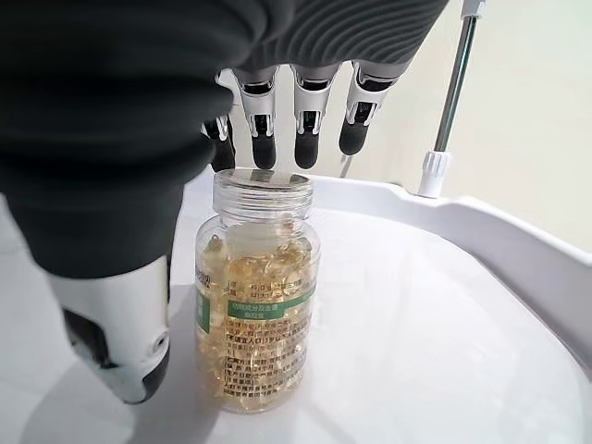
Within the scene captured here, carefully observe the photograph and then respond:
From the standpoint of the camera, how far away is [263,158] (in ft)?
0.52

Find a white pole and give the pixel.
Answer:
[452, 83]

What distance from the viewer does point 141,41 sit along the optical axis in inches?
1.56

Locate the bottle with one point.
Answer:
(257,295)

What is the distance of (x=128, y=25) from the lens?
1.53 inches
